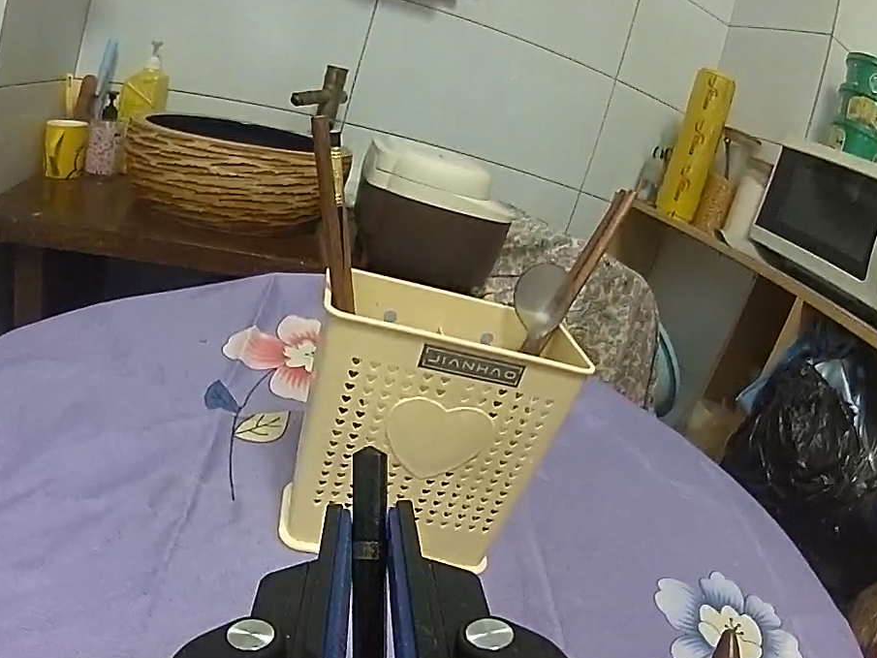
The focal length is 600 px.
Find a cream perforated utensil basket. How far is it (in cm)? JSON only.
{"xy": [424, 377], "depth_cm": 28.6}
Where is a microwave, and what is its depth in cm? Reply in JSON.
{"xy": [861, 228], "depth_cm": 74.7}
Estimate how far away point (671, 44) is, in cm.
116.9
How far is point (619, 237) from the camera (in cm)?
138.0
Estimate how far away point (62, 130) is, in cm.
90.7
